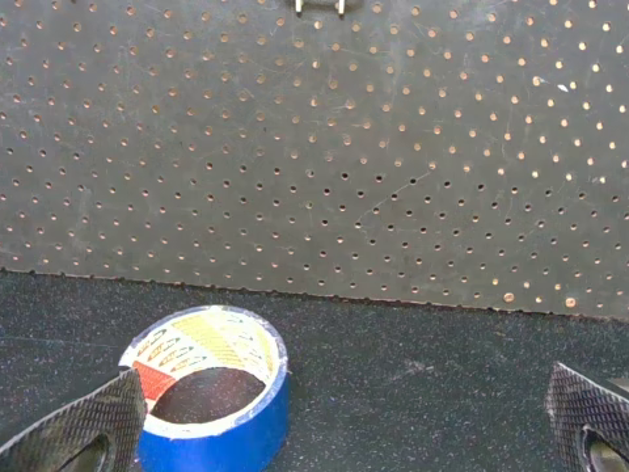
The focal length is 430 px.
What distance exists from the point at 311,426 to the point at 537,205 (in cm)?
22.6

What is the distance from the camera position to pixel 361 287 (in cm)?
35.2

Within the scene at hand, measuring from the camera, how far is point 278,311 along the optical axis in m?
0.344

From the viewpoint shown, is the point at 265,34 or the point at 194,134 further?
the point at 194,134

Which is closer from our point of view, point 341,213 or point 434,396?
point 434,396

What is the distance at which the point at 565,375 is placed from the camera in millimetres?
88

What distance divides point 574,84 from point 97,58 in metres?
0.332

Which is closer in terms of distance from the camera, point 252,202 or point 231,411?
point 231,411

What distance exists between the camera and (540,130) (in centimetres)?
29.3

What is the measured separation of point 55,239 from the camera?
1.204 ft

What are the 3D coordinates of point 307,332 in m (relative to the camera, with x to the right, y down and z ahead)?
(-0.005, 0.073, 0.325)

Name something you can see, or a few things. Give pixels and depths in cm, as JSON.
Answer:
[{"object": "blue tape roll", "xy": [209, 386], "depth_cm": 28.1}, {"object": "perforated pegboard", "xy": [387, 156], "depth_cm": 31.2}]

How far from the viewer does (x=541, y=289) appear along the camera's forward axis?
1.098 ft

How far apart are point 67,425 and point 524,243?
1.062ft

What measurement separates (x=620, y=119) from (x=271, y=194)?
256 mm

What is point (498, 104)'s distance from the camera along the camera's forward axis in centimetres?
29.0

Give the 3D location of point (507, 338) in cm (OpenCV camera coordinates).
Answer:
(15.0, 8.0, 32.0)

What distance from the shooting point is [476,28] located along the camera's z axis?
27.6 cm
